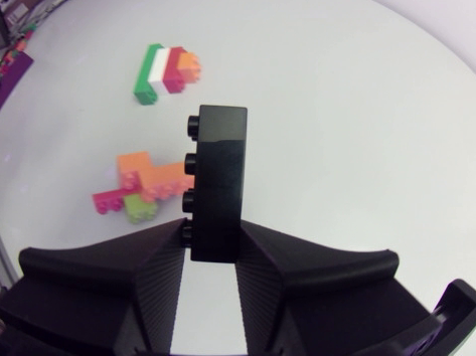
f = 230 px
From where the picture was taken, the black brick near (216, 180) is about 10.3 centimeters away.
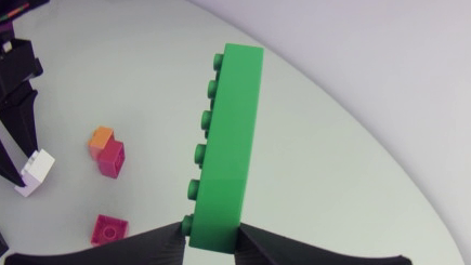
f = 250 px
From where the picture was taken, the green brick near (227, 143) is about 12.1 centimeters away.
